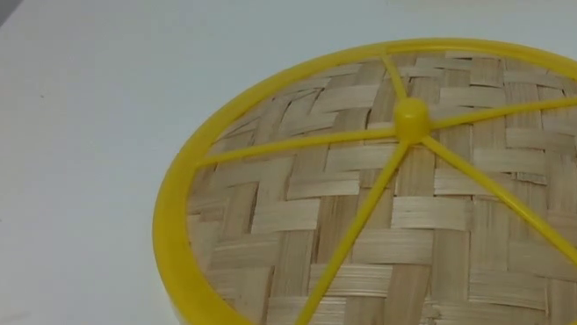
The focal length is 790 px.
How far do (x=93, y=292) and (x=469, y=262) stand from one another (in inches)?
5.71

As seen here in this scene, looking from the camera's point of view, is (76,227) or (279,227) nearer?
(279,227)

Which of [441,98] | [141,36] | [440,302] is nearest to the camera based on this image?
[440,302]

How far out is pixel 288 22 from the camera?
45.4 centimetres

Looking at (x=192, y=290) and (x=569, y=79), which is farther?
(x=569, y=79)

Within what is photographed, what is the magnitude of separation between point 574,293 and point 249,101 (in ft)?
0.59

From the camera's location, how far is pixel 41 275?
32.5cm

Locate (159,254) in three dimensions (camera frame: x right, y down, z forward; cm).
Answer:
(-4.8, 3.5, 30.4)

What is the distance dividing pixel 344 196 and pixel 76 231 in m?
0.12

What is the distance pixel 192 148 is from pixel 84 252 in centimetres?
6.3

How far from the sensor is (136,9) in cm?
48.4

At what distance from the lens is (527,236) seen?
278mm

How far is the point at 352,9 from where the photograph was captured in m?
0.46

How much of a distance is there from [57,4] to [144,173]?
0.18m

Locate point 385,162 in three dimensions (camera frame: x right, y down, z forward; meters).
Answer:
(0.038, 0.000, 0.311)

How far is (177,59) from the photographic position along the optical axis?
43.6 cm

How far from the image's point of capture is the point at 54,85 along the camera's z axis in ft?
1.41

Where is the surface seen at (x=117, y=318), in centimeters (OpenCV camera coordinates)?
(-6.4, 5.9, 30.3)

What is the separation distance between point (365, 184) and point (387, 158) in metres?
0.02

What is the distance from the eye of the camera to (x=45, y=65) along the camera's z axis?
447 mm

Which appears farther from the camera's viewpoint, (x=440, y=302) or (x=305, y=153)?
(x=305, y=153)

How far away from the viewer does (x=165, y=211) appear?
1.061 ft

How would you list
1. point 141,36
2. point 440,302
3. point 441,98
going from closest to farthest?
point 440,302
point 441,98
point 141,36
